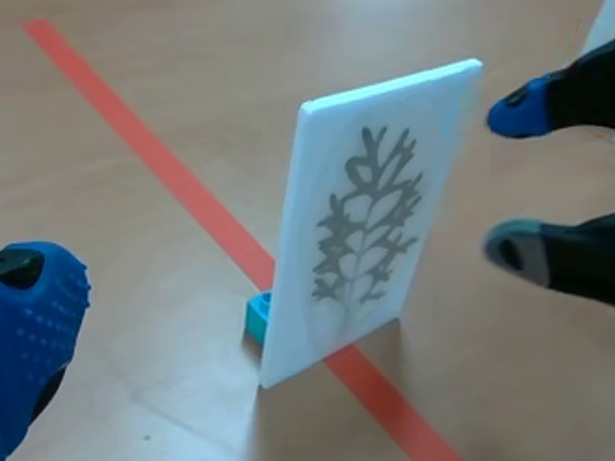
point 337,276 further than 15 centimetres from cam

Yes.

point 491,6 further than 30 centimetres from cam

Yes.

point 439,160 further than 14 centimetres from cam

Yes.

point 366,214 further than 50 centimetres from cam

No.

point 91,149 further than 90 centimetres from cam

No.

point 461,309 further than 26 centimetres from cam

Yes.

